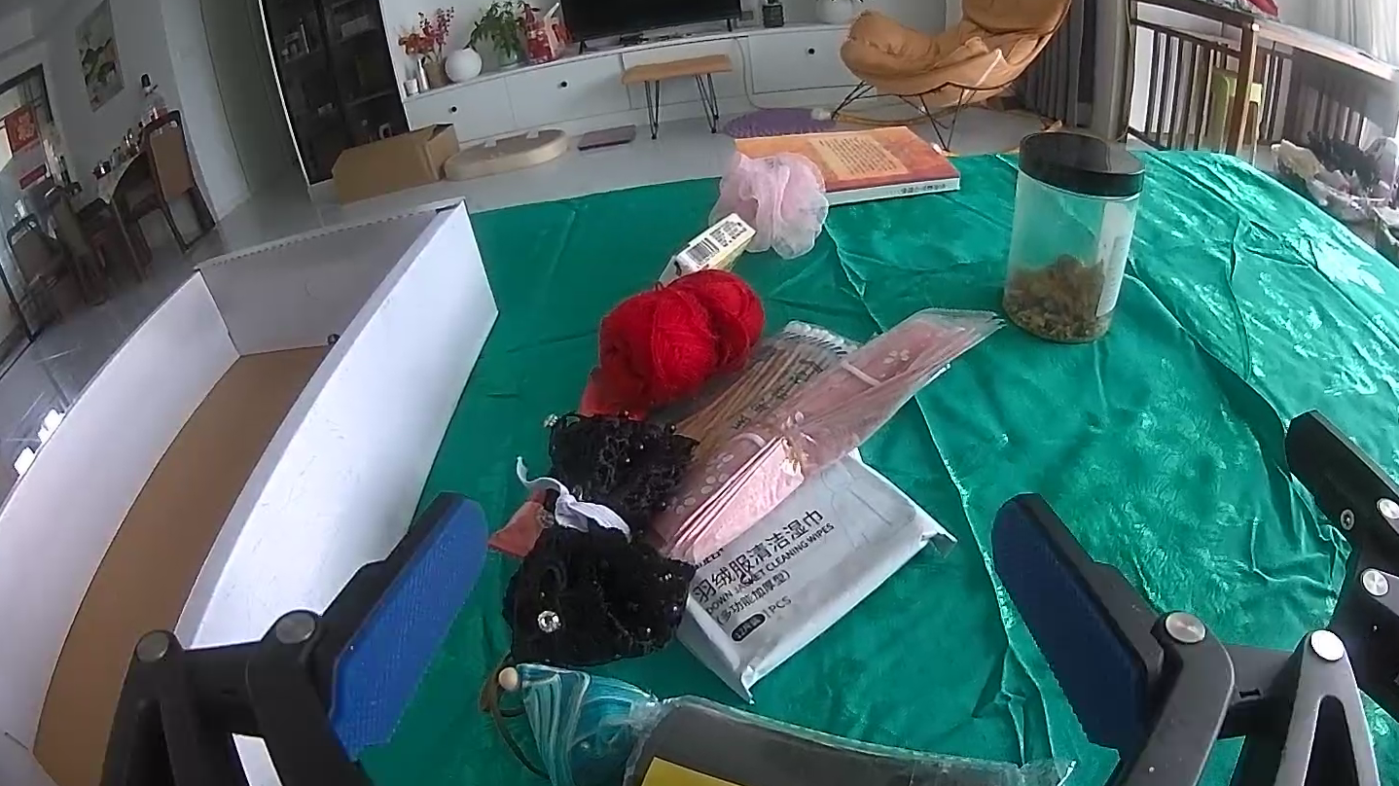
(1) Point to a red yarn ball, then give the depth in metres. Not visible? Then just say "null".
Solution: (680,329), 0.313 m
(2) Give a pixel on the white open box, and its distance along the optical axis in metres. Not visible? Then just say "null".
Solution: (340,436), 0.231 m
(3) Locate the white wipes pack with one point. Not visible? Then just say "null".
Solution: (816,572)
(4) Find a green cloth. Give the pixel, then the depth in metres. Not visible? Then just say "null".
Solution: (1166,436), 0.273 m
